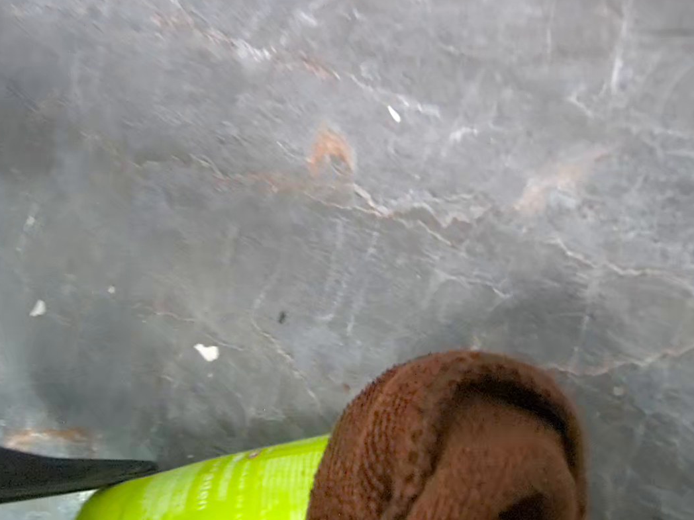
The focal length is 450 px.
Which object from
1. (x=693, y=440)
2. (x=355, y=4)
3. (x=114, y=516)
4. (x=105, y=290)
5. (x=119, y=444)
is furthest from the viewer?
(x=105, y=290)

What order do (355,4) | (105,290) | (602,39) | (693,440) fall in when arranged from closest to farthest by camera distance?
(693,440), (602,39), (355,4), (105,290)

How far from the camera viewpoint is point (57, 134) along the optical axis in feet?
0.831

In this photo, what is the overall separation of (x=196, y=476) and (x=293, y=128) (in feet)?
0.372

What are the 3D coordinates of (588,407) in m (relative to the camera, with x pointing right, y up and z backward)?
(0.060, -0.034, -0.102)

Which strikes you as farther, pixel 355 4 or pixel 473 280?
pixel 355 4

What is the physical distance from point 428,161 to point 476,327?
50 millimetres

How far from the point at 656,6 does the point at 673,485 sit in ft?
0.364

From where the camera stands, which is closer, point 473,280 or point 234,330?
point 473,280

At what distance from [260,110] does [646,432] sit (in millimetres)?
161

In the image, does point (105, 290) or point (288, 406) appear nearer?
point (288, 406)

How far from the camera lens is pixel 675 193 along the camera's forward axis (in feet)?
0.331

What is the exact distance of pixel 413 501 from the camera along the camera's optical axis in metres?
0.073

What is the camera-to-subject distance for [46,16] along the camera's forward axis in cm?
28.0

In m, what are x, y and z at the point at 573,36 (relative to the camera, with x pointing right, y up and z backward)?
(0.063, 0.058, -0.121)

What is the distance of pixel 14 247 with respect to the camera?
25.8cm

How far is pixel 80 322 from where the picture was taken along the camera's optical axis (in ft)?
0.711

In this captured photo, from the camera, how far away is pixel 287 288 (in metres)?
0.158

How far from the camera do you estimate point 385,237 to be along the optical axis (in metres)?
0.141

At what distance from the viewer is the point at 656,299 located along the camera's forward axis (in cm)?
9.9

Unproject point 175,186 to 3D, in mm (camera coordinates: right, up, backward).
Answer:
(-70, 28, -198)

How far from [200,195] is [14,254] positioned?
13.6 centimetres
